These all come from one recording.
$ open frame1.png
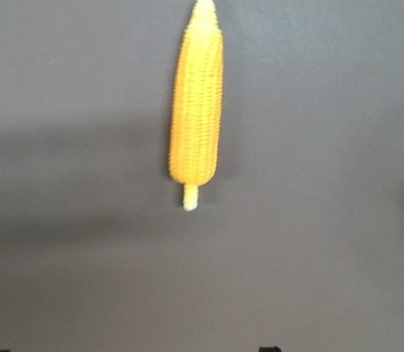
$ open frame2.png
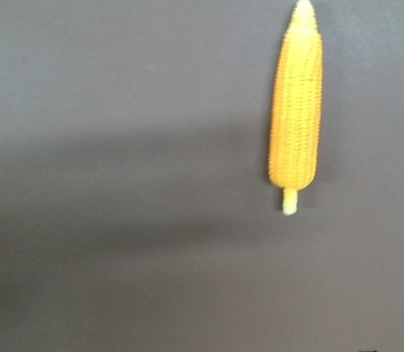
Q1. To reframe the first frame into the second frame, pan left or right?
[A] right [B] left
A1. [B]

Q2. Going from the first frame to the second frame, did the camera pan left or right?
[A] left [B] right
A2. [A]

